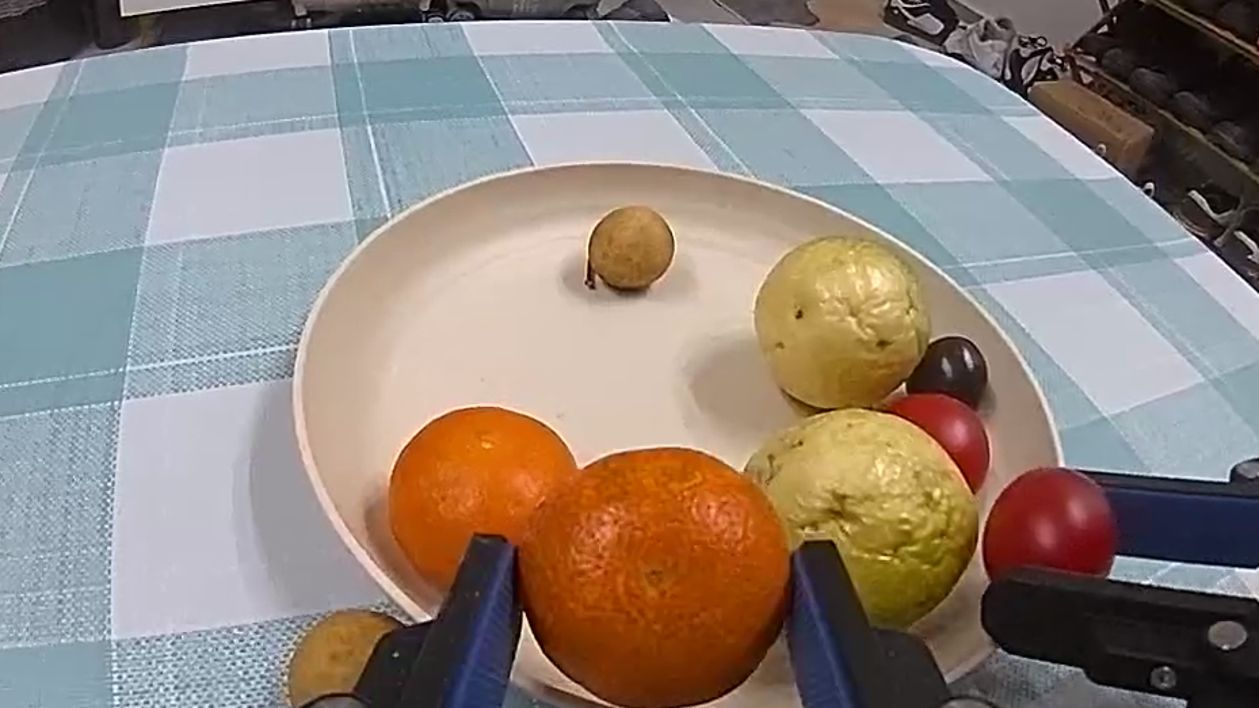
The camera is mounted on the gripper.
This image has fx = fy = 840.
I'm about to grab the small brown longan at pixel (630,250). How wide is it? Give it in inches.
Best guess: 1.2 in.
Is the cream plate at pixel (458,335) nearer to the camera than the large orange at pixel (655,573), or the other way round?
That's the large orange.
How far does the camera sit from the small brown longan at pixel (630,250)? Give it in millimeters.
About 279 mm.
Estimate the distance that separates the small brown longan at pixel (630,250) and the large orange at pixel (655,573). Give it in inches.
Roughly 7.0 in.
